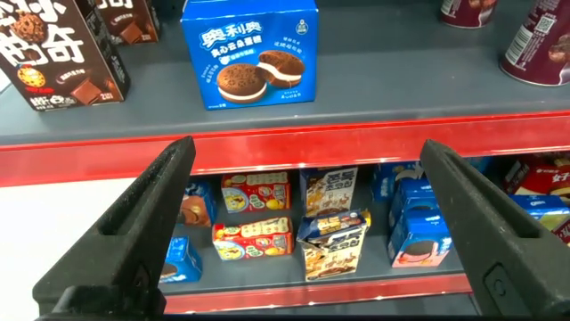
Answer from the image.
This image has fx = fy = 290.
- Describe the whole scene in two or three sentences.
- A gripper with two dark jaws is held in front of a grey shelf unit with red edges. Packaged snacks in blue, brown, red and yellow stand on the shelves, including a blue box with a picture of round chocolate cakes on the upper level. Parts of dark red cylindrical containers show at the top right.
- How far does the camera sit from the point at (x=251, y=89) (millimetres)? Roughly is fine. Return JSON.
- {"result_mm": 276}
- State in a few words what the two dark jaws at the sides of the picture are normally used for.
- Gripping and holding objects
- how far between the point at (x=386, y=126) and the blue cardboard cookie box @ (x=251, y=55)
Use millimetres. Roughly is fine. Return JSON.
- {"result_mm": 141}
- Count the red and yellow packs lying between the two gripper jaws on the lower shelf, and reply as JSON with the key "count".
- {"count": 2}
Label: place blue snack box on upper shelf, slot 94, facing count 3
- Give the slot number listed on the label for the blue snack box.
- Slot 94
